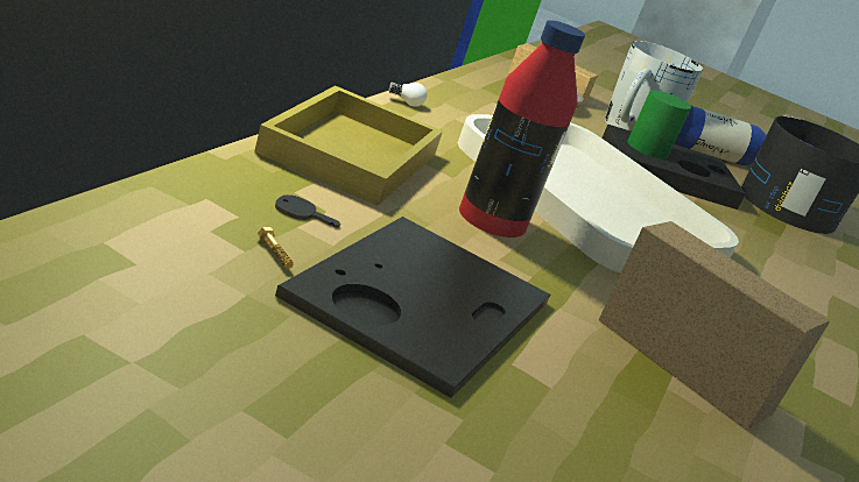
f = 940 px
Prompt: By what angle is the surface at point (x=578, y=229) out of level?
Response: 90 degrees

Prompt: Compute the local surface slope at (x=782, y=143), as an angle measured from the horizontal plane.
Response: 90 degrees

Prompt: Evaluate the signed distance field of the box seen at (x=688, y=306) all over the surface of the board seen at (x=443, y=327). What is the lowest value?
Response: 38 millimeters

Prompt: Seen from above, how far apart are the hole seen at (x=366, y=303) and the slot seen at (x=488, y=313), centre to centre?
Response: 85 millimeters

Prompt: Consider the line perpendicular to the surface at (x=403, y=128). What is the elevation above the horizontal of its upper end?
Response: 0 degrees

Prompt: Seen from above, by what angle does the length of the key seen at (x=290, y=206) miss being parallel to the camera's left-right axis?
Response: 17 degrees

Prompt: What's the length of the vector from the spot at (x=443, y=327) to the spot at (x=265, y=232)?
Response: 135 millimeters

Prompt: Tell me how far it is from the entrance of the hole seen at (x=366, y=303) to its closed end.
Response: 6 millimeters

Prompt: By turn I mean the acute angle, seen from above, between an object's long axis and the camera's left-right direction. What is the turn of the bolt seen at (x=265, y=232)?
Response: 57 degrees

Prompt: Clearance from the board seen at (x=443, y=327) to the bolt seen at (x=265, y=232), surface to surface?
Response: 10 millimeters

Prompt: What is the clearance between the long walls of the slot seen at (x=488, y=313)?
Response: 16 millimeters

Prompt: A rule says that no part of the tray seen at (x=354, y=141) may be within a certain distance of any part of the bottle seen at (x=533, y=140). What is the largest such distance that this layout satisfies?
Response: 50 millimeters

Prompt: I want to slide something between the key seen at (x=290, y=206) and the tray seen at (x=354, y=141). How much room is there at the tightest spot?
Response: 45 millimeters

